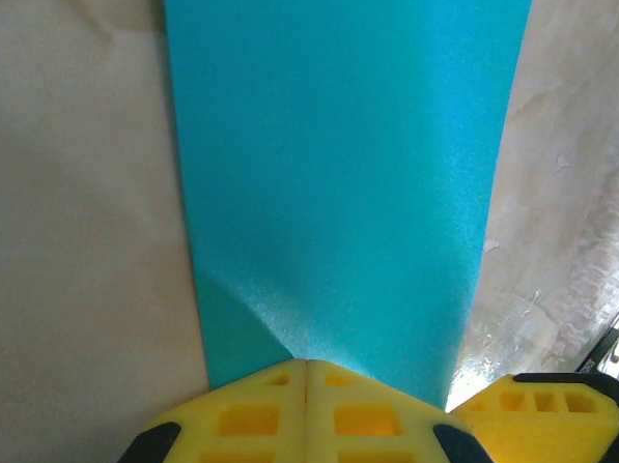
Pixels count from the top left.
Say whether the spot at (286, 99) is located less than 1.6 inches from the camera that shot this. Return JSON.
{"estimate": false}

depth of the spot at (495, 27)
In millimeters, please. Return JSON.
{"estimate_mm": 99}

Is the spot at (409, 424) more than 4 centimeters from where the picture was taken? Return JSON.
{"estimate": true}

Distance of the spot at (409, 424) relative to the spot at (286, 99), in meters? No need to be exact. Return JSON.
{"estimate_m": 0.06}

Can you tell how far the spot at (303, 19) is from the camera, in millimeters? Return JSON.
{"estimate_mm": 63}

